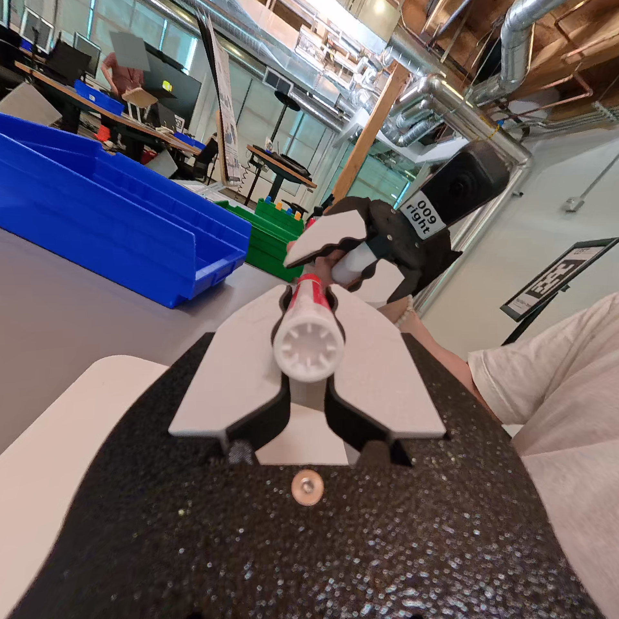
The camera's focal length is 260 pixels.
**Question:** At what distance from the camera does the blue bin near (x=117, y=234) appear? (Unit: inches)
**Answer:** 10.9 inches

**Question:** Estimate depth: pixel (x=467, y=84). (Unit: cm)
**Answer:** 314.0 centimeters

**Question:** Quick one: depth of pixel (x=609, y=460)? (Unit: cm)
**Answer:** 23.7 centimeters

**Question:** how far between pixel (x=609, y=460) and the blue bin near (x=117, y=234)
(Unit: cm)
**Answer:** 52.7 centimeters

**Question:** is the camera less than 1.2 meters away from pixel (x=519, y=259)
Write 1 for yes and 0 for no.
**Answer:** 0

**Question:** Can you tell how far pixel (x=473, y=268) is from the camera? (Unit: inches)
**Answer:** 133.2 inches

